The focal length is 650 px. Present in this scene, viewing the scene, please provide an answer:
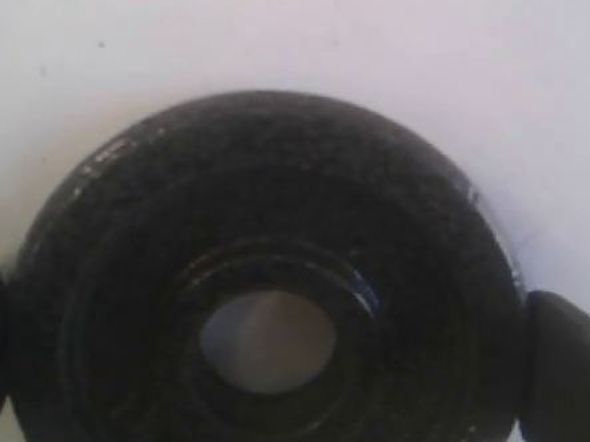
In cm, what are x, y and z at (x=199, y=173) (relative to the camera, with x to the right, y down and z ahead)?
(-1.6, -0.8, 10.8)

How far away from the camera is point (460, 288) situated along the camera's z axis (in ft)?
0.376

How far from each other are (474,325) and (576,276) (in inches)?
0.84

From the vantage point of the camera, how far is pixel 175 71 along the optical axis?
4.15 inches

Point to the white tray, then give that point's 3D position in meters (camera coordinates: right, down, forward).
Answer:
(251, 5), at (-0.007, -0.034, 0.104)

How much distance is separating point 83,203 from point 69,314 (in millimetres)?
19

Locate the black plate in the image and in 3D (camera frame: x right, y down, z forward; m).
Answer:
(117,297), at (-0.030, 0.013, 0.112)

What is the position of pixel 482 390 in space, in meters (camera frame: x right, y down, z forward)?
(0.033, 0.029, 0.118)

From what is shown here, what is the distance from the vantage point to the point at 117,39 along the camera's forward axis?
103 mm

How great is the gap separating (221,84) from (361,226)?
0.034 meters

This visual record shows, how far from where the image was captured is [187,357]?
4.56 inches

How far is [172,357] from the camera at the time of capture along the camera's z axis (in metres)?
0.115

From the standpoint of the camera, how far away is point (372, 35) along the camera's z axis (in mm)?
106

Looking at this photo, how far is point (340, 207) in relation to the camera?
0.111 metres

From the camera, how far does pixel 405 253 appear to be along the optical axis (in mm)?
113

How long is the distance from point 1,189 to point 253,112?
44mm
